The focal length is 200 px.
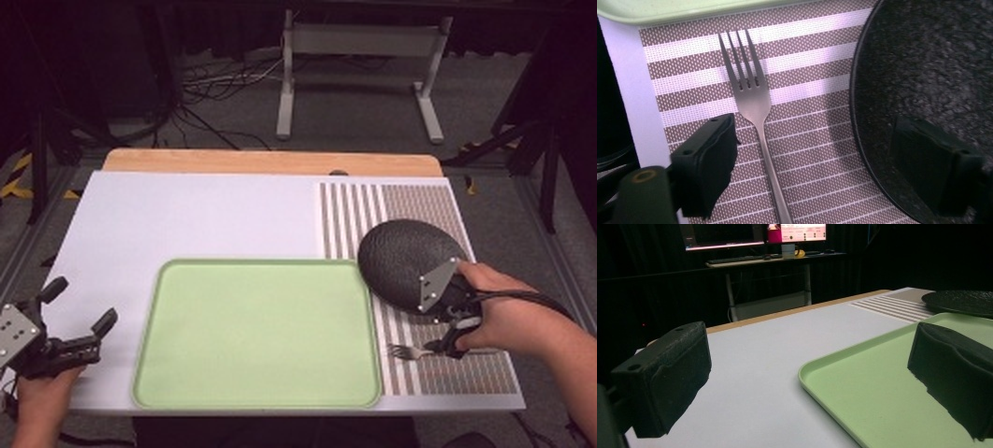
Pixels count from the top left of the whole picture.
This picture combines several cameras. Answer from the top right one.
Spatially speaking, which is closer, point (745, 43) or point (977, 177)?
point (977, 177)

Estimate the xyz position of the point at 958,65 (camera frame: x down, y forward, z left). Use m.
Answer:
(-0.035, 0.154, -0.125)

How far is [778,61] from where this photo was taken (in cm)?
14.8

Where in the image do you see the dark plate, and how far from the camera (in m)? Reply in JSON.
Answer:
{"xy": [924, 73], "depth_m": 0.151}

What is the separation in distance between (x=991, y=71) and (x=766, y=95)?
0.574 feet

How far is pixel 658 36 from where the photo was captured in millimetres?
137

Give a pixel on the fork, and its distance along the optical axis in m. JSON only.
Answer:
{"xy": [753, 116], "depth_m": 0.146}

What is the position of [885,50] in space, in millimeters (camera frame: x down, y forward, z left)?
(-42, 139, -62)

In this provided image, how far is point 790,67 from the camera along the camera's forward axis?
14.9 centimetres

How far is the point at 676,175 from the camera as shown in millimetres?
63

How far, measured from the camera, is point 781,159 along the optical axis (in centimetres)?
15.2

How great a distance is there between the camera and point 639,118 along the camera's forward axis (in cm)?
14.0

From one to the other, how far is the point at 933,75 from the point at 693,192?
0.171 meters

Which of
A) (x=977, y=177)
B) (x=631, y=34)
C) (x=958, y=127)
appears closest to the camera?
(x=977, y=177)

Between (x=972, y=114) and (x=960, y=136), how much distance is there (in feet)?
0.066

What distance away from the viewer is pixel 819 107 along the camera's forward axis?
0.502 feet

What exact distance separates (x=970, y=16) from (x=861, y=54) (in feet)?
0.315

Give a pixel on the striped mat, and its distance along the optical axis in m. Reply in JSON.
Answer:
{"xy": [690, 79], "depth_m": 0.141}

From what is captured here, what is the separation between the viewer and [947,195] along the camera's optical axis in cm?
6.7

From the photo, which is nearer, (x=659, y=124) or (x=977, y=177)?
(x=977, y=177)
